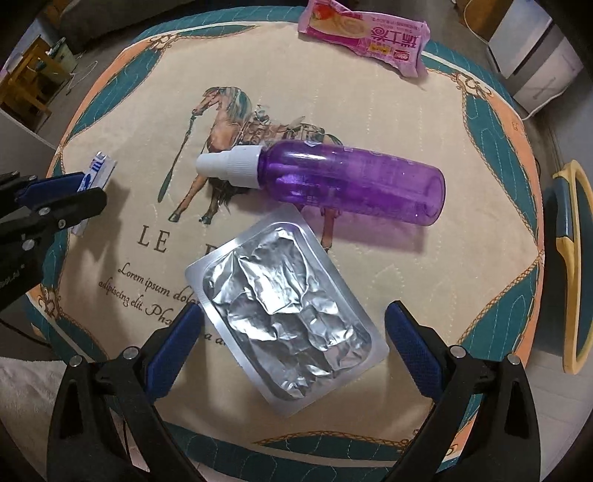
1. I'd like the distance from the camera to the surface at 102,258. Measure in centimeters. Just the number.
10.5
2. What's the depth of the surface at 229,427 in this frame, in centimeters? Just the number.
8.7
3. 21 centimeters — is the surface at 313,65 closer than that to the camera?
yes
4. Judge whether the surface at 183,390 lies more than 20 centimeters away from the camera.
no
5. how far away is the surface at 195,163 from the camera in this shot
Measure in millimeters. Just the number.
114
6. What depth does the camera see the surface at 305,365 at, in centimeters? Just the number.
9.4
